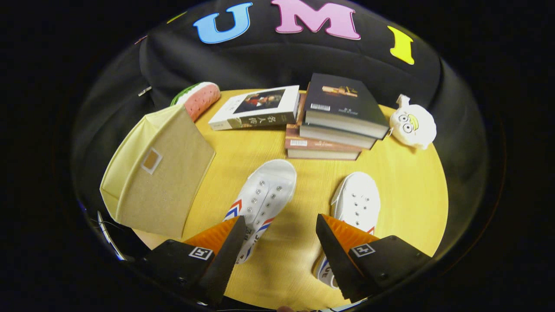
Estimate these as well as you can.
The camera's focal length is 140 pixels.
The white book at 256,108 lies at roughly 35.1 centimetres from the camera.
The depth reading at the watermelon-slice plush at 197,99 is 41.3 centimetres.
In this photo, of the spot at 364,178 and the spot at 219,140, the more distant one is the spot at 219,140.
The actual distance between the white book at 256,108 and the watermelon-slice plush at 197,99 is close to 27.3 centimetres.
